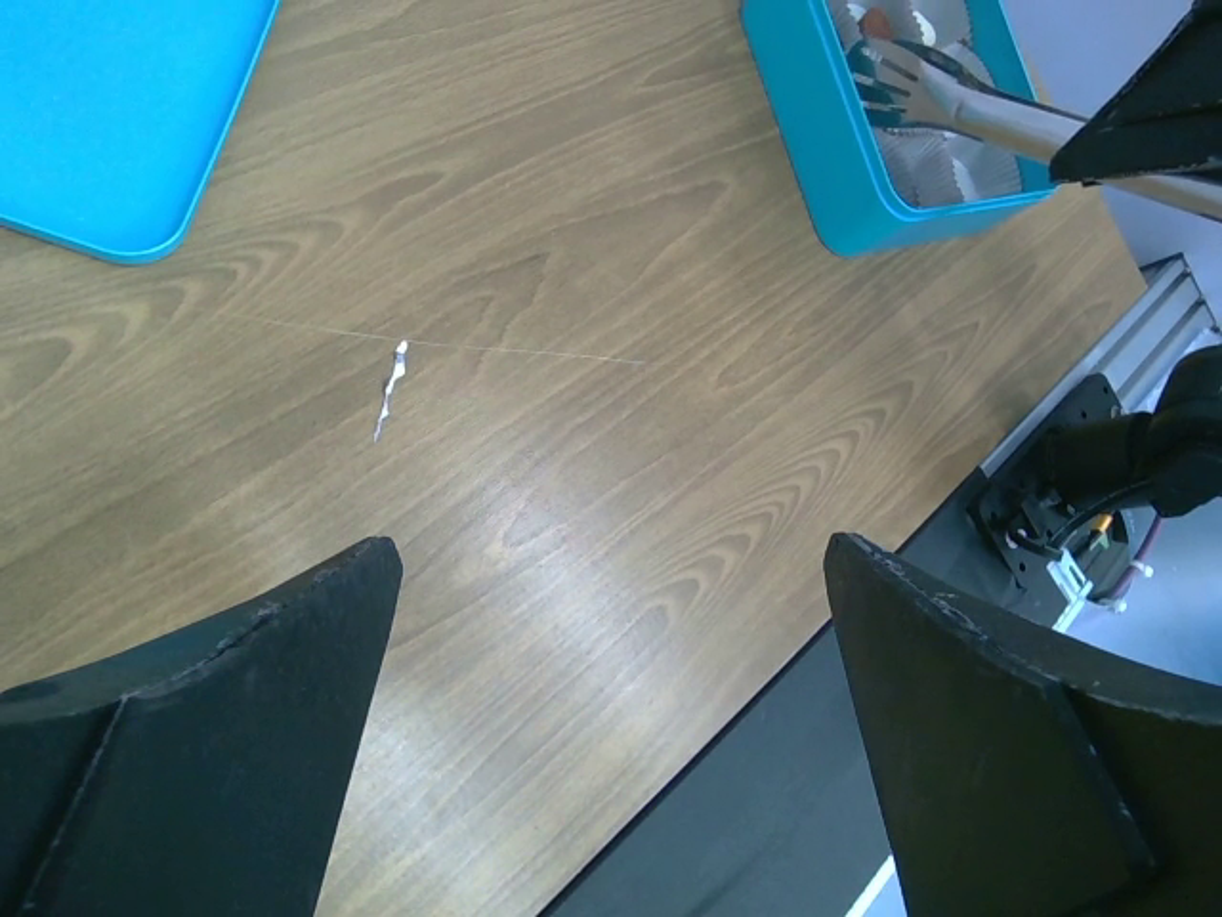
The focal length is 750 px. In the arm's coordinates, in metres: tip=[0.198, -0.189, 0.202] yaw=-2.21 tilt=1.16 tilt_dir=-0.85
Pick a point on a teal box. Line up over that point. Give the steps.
Teal box: at (860, 214)
Spot straight below the gripper: (417, 599)
Error right in the image ≈ 0.235 m
Error up in the image ≈ 0.225 m
Image right, in the arm's axes = (cos(yaw), sin(yaw)) = (cos(-2.21), sin(-2.21)) = (-0.597, -0.803)
Image up, in the arm's axes = (-sin(yaw), cos(yaw)) = (0.803, -0.597)
Move = error right * image right + error up * image up = 0.235 * (-0.597, -0.803) + 0.225 * (0.803, -0.597) = (0.040, -0.323) m
Goal = tip + move = (0.198, -0.189) + (0.040, -0.323) = (0.238, -0.512) m
Distance to move = sqrt(0.040^2 + (-0.323)^2) = 0.325 m
Already lined up (within 0.02 m)? 0.325 >= 0.02, so no
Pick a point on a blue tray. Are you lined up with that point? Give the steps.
Blue tray: at (121, 90)
Spot straight below the gripper: (417, 599)
Error right in the image ≈ -0.131 m
Error up in the image ≈ 0.200 m
Image right, in the arm's axes = (cos(yaw), sin(yaw)) = (cos(-2.21), sin(-2.21)) = (-0.597, -0.803)
Image up, in the arm's axes = (-sin(yaw), cos(yaw)) = (0.803, -0.597)
Move = error right * image right + error up * image up = -0.131 * (-0.597, -0.803) + 0.200 * (0.803, -0.597) = (0.239, -0.014) m
Goal = tip + move = (0.198, -0.189) + (0.239, -0.014) = (0.437, -0.203) m
Distance to move = sqrt(0.239^2 + (-0.014)^2) = 0.239 m
Lined up (within 0.02 m)? 0.239 >= 0.02, so no
